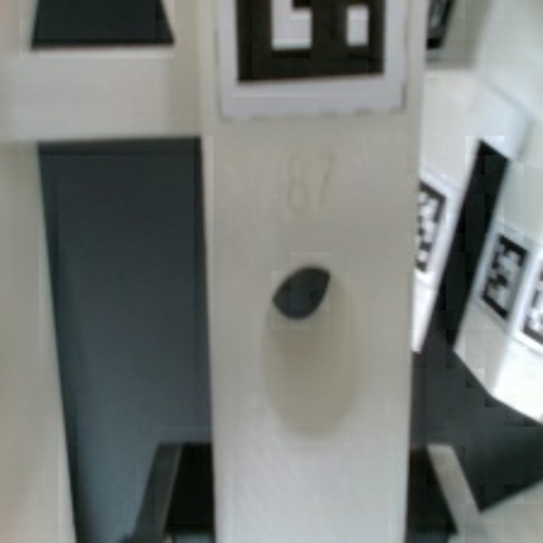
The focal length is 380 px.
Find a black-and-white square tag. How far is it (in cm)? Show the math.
Position in the image: (507, 260)
Edges: (487, 272), (520, 281)
Apparent size = √((520 − 487)² + (281 − 272)²) = 34 px
Real size ≈ 1.6 cm
Depth = focal length × real size ÷ apparent size = 380 × 1.6 ÷ 34 = 17.9 cm
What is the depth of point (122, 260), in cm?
18.4
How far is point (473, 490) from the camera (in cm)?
22.1
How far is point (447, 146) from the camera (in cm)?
15.9
